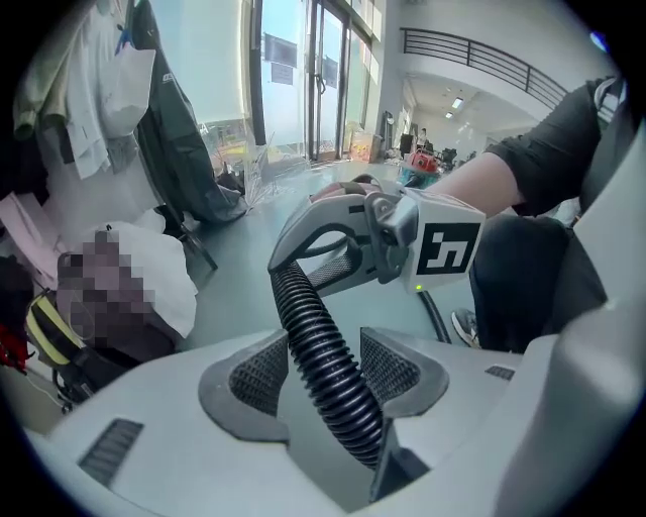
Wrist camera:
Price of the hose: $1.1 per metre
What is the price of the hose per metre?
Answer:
$1.1 per metre
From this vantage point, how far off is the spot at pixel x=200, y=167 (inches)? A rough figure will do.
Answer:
~20 in
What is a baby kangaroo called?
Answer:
A joey
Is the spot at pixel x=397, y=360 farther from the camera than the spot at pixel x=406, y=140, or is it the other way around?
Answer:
the spot at pixel x=406, y=140
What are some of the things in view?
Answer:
Ribbed black hose, grippers, hanging clothes, bags, glass doors, railing
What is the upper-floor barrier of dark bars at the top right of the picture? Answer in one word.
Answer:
Railing
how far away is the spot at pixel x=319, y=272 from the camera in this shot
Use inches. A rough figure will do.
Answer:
~7 in
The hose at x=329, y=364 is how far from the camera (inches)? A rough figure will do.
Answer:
~3 in
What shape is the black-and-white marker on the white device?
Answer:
Square
